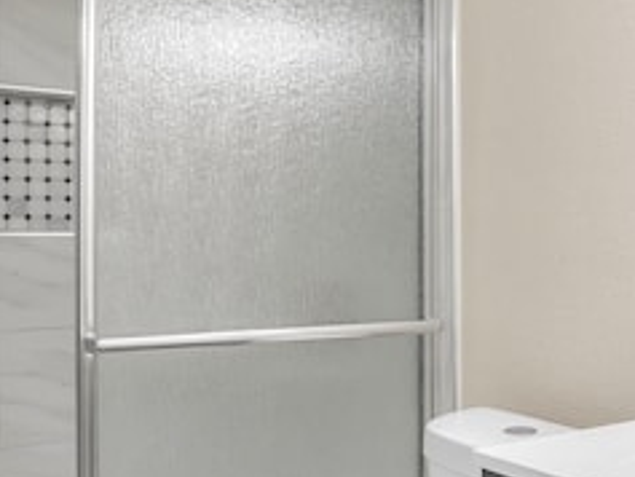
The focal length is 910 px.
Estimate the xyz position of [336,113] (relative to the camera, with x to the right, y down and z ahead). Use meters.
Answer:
(0.05, -0.27, 1.99)

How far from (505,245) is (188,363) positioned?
689 millimetres

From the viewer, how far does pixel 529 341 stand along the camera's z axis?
1.84m

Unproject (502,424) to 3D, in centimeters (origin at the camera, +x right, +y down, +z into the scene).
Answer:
(34, 34, 163)

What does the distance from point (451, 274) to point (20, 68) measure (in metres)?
1.30

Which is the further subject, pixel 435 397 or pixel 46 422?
pixel 46 422

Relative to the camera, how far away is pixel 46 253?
2.59 m

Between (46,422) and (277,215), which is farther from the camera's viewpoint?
(46,422)

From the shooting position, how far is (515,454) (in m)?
1.05

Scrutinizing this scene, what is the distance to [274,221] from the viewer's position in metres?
1.91

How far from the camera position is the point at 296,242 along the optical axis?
194 cm

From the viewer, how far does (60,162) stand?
2.63m

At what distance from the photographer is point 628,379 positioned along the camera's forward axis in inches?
61.6

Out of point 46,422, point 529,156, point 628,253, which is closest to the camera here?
point 628,253

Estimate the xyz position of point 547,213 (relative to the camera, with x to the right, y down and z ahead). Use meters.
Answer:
(0.46, -0.05, 1.78)

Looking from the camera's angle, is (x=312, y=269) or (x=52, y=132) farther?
(x=52, y=132)

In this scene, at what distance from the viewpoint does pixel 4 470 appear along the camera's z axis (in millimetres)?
2529

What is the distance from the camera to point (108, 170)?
1760mm

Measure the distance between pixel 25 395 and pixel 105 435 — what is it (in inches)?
34.4

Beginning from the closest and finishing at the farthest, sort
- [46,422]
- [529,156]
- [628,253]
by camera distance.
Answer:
[628,253], [529,156], [46,422]

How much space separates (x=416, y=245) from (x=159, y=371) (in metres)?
0.64

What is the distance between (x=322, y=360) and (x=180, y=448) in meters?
0.34

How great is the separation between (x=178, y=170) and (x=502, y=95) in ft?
2.25
